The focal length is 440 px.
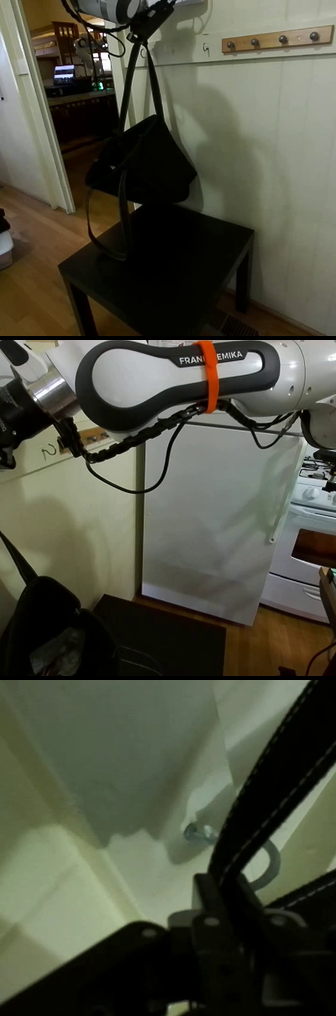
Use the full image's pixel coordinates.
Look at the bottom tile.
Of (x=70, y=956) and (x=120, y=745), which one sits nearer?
(x=120, y=745)

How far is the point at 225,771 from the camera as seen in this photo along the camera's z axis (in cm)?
23.7

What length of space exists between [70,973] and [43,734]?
81mm

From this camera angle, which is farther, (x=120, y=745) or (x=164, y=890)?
(x=164, y=890)

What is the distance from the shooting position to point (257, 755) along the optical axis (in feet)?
1.001

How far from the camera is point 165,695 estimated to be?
0.181m

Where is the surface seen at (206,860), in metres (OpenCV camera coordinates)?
(0.022, 0.007, 0.255)

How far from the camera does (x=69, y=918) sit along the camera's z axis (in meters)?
0.215

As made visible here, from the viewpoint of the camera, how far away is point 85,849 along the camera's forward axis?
19.3cm

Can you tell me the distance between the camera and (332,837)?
0.398 m

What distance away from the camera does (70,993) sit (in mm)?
93

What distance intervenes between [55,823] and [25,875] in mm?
25

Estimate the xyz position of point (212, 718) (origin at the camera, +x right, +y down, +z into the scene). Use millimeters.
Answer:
(21, -61, 212)

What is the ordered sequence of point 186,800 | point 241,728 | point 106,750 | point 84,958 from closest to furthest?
point 84,958 < point 106,750 < point 186,800 < point 241,728

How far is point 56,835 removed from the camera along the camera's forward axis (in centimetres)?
18.8

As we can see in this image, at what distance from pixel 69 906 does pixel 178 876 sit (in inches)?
2.40

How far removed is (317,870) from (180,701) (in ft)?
0.791
